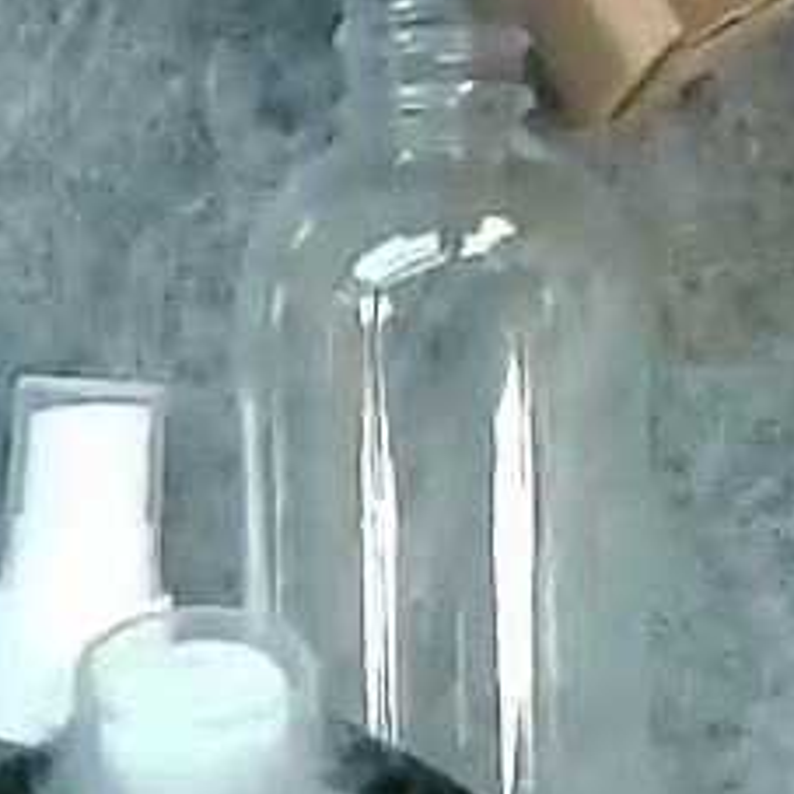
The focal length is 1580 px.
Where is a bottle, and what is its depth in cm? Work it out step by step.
Pixel: (445, 309)
Edges: (241, 444), (644, 448)
Size in pixels = √((644 − 241)² + (448 − 444)²) = 403 px
True size ≈ 4.6 cm
Depth = focal length × true size / size in pixels = 1580 × 4.6 / 403 = 18.0 cm
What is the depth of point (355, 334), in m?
0.182
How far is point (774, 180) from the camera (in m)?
0.173
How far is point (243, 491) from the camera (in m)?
0.186
